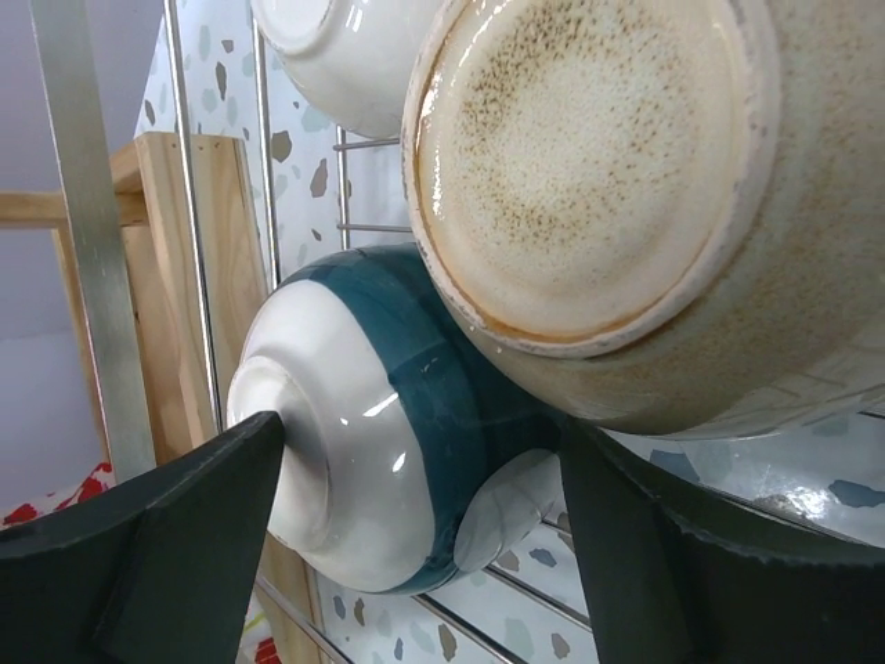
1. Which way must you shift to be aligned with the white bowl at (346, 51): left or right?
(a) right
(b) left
b
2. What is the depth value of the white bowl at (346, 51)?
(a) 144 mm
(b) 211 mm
a
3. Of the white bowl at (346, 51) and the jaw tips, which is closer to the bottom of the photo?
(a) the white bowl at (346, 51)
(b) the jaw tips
b
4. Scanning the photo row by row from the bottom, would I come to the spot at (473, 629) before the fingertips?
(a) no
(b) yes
b
